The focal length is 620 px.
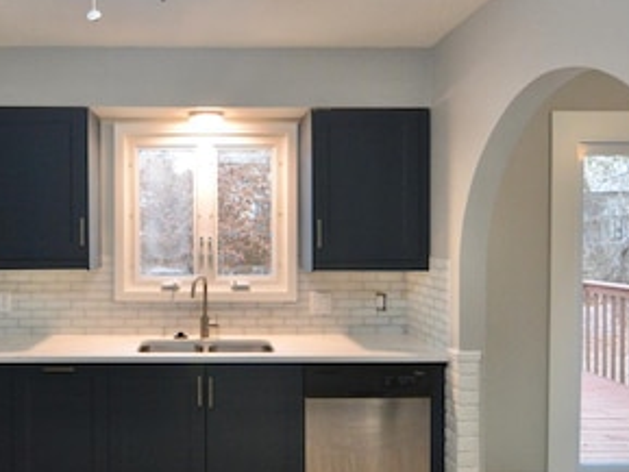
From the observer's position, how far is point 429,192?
338 cm

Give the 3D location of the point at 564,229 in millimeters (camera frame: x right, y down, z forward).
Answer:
(1336, -31, 3728)

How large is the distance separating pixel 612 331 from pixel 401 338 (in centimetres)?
172

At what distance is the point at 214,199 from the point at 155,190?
1.15ft

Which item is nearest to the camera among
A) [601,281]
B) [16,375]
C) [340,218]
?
[16,375]

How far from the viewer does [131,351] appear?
2.95 metres

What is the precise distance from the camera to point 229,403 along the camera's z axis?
9.61 feet

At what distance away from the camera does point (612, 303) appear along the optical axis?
441 centimetres

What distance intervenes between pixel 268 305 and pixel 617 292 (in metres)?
2.28

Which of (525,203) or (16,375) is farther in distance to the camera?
(525,203)

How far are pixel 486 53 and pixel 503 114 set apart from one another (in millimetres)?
336

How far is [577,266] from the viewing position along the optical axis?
3.73m

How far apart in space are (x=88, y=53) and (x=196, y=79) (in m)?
0.60

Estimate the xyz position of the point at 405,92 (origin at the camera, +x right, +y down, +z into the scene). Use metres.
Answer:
(0.45, -0.76, 3.46)

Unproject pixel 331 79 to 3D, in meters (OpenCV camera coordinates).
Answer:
(0.07, -0.84, 3.41)

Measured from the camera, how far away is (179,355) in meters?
2.90

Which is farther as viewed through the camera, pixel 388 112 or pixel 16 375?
pixel 388 112

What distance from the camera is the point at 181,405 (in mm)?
2887

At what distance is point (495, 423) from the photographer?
3.72 meters

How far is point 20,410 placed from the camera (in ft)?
9.02

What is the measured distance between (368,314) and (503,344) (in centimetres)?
76

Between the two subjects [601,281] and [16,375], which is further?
[601,281]

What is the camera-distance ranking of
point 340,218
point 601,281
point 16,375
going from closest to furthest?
point 16,375, point 340,218, point 601,281
